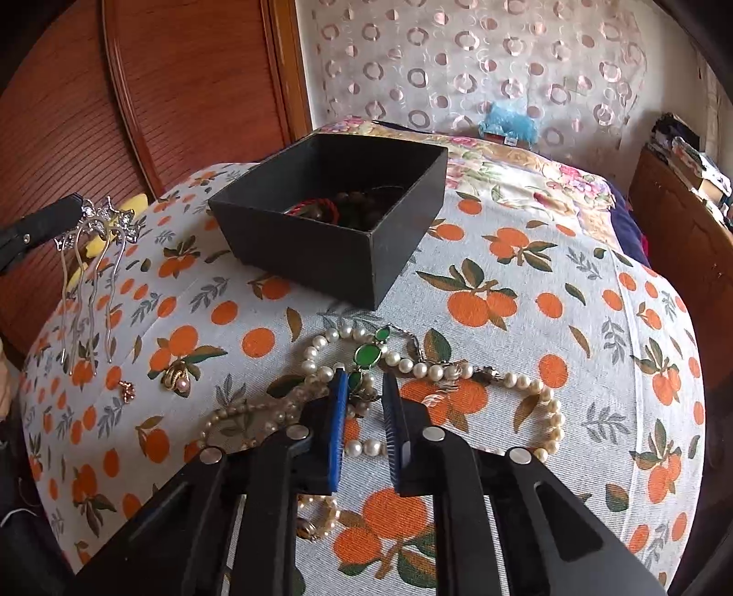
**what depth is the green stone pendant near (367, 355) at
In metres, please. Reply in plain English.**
The distance from the camera to the green stone pendant near (367, 355) is 0.136 m.

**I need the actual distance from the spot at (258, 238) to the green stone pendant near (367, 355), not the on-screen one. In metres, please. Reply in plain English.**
The spot at (258, 238) and the green stone pendant near (367, 355) sit about 0.099 m from each other.

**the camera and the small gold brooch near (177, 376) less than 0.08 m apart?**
no

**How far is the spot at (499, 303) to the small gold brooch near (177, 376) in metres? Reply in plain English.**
A straight line from the spot at (499, 303) to the small gold brooch near (177, 376) would be 0.202 m long.

